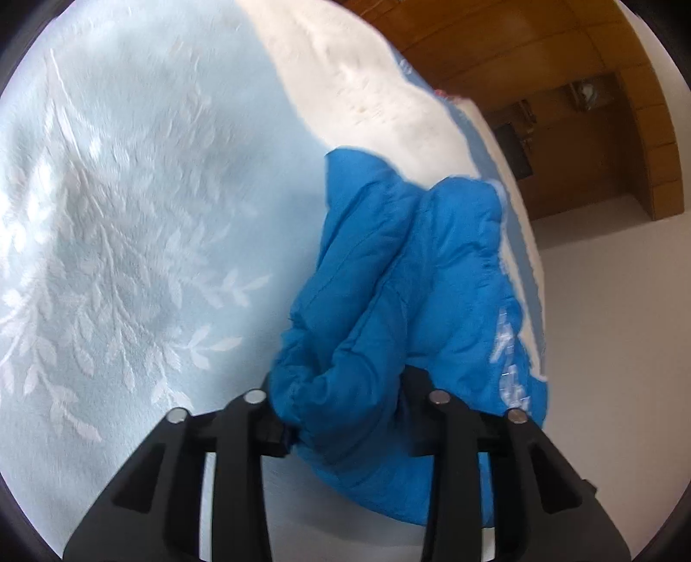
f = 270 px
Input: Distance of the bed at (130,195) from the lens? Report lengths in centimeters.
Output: 8.3 cm
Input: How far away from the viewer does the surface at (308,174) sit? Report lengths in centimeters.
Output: 16.3 cm
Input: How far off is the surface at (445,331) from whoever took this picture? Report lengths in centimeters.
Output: 15.3 cm
